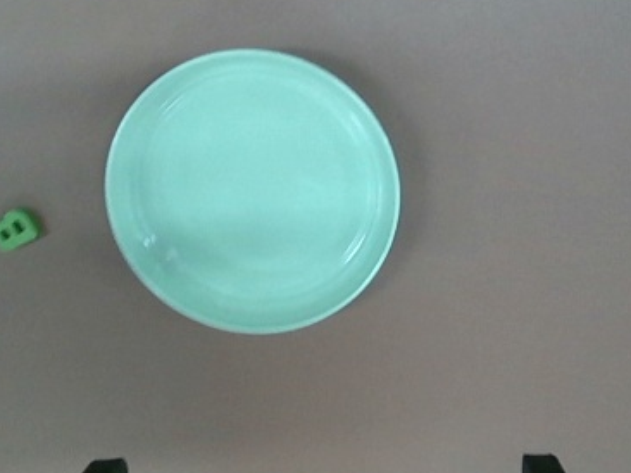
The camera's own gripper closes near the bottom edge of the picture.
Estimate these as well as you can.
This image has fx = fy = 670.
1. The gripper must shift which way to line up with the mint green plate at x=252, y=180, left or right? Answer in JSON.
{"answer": "left"}
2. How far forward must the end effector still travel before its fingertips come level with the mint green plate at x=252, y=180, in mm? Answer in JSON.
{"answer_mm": 316}
